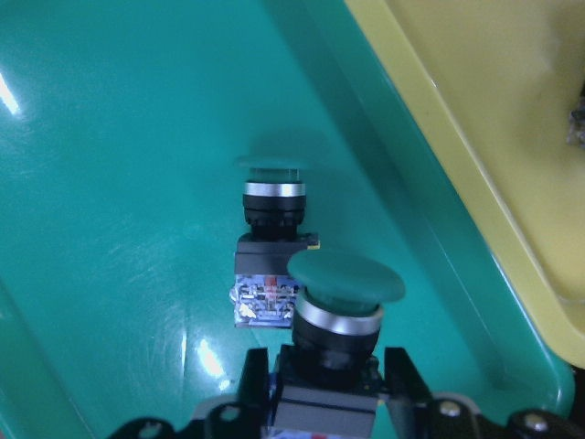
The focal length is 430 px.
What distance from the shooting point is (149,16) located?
8.40 inches

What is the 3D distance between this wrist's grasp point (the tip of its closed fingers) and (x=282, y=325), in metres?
0.038

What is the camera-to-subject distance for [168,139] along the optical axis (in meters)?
0.218

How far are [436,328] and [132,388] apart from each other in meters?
0.164

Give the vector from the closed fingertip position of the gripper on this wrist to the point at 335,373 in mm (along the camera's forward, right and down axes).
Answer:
(-27, 1, -9)

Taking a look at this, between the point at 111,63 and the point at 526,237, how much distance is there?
227 mm

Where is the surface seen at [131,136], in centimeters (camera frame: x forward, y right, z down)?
(21.8, -8.4, -4.3)

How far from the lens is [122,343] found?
0.226 m

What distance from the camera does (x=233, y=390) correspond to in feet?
0.755

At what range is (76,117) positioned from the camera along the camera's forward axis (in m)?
0.218

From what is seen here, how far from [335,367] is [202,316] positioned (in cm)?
10.9

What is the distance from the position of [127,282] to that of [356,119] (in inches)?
5.73

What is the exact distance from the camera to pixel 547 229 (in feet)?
0.704

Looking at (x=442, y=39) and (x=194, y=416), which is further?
(x=442, y=39)

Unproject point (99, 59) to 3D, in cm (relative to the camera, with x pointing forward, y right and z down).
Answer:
(21.6, -9.9, -8.1)

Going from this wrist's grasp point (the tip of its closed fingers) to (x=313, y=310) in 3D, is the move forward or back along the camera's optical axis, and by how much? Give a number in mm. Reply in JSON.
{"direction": "back", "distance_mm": 26}

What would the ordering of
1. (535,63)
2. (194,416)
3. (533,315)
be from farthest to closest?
1. (535,63)
2. (533,315)
3. (194,416)

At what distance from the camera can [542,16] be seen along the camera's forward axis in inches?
8.17

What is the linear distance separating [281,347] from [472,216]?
0.335 ft

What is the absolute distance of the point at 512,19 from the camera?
0.682 feet

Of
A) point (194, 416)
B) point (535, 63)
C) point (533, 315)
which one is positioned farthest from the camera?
point (535, 63)

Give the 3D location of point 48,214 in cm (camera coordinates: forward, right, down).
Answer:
(22.2, -12.8, -0.3)

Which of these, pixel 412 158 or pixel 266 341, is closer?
pixel 412 158

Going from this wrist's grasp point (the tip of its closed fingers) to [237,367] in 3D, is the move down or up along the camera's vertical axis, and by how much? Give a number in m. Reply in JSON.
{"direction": "down", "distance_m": 0.021}

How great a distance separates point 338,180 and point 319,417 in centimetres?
11.9

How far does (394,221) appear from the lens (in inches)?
8.53
